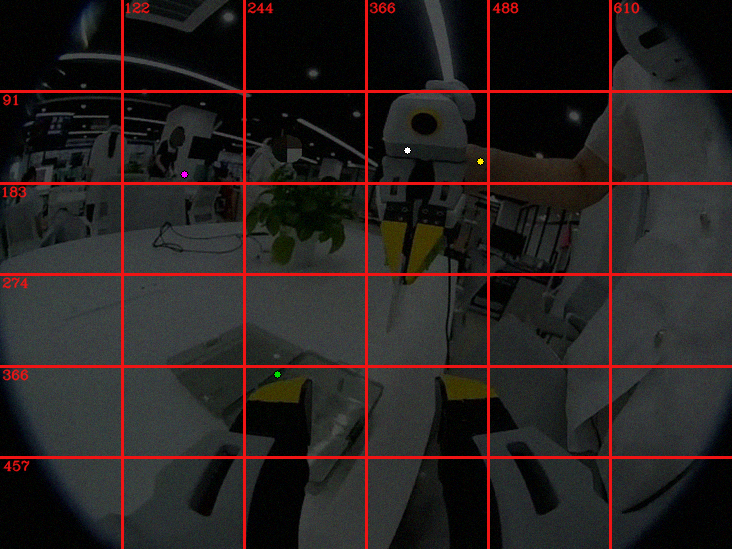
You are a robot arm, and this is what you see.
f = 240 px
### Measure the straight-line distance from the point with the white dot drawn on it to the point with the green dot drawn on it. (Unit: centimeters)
28.0 cm

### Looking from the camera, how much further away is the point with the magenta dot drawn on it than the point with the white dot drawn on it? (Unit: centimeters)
314.2 cm

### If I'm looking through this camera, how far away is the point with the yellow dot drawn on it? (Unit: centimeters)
23.9 cm

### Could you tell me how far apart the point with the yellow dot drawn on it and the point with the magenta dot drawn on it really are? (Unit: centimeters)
518.2 cm

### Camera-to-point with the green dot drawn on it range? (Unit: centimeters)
25.1 cm

